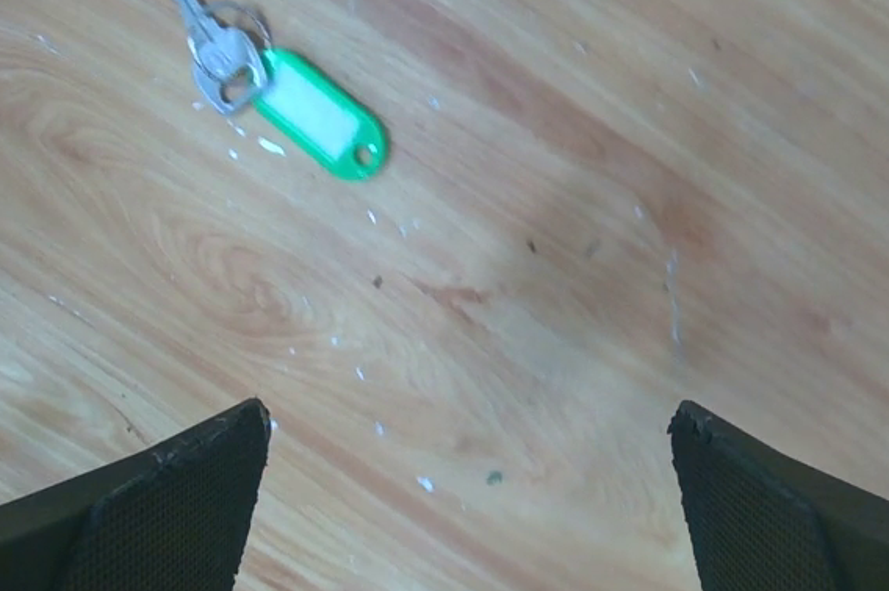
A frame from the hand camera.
Suppose the green tag located at <304, 103> were carried across to the other side of the gripper. Would the gripper then be to the right of it, as the camera sees it?
1) no 2) yes
1)
Suppose you trimmed away the left half of the picture. Would most of the green tag located at <304, 103> remain?
1) no 2) yes
1)
